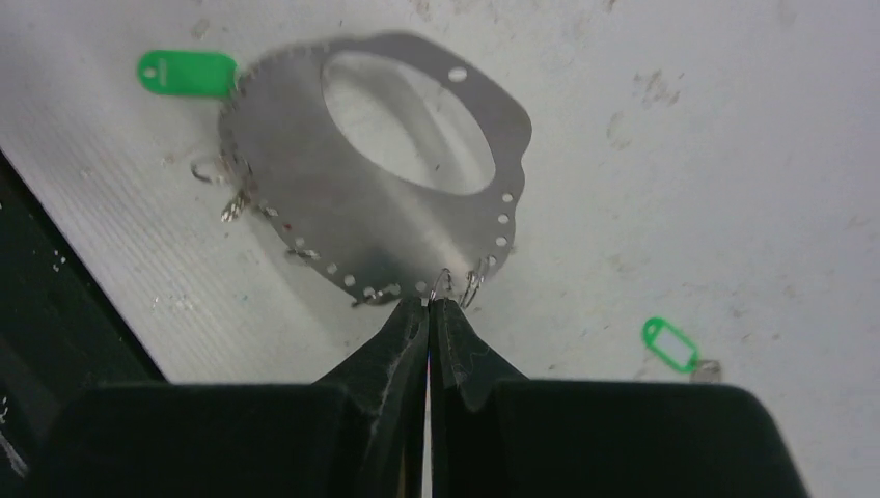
To pick up the green tag @ (175, 72), how wide is it across? Tell me briefly. The width of the green tag @ (175, 72) is 0.9 in.
Tell me how long the green tag @ (175, 72) is, end to end. Tell me briefly. At its longest, the green tag @ (175, 72) measures roughly 1.8 in.
